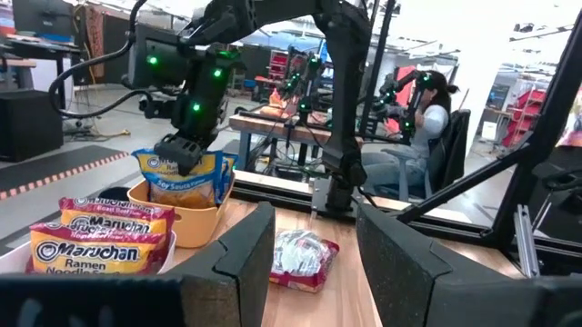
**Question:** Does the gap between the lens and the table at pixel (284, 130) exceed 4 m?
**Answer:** No

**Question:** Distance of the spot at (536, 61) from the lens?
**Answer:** 4.52 m

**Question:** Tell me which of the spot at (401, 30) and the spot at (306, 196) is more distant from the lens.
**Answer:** The spot at (401, 30)

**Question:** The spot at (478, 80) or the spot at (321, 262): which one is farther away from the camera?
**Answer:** The spot at (478, 80)

